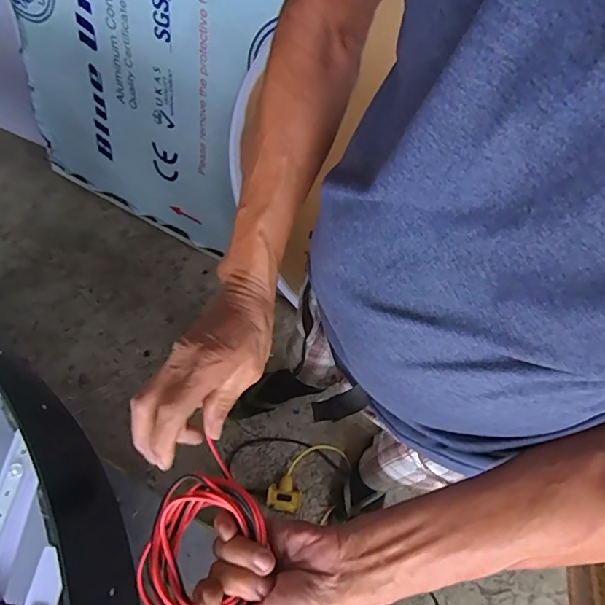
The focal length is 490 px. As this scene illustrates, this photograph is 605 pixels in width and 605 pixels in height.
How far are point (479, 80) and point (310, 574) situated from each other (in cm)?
32.9

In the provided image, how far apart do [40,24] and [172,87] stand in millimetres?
436

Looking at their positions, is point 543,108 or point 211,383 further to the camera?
point 211,383

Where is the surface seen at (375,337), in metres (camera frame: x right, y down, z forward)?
(0.051, 0.025, 0.338)

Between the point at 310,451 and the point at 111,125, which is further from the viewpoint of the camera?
the point at 111,125

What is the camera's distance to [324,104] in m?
0.413

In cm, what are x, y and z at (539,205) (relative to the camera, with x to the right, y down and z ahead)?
(10.7, -4.4, 22.0)

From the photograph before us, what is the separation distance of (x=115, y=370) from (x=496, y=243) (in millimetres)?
1290

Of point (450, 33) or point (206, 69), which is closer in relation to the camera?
point (450, 33)

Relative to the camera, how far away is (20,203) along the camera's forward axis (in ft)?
5.332

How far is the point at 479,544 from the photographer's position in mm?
332

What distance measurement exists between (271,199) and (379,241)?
0.399ft

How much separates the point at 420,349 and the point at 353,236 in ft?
0.297

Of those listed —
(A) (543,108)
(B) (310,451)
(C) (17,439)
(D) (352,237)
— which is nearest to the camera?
(A) (543,108)

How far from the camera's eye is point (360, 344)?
355mm

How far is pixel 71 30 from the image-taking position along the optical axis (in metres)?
1.248

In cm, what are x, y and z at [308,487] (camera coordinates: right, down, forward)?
(1.5, 46.2, 121.7)

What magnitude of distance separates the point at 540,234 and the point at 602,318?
0.152ft

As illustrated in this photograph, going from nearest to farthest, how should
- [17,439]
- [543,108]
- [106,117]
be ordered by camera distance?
[543,108] → [17,439] → [106,117]

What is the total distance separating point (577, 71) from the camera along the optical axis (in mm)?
167

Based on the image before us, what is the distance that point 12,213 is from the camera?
1613mm

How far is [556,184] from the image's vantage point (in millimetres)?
206

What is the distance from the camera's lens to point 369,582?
0.346 m
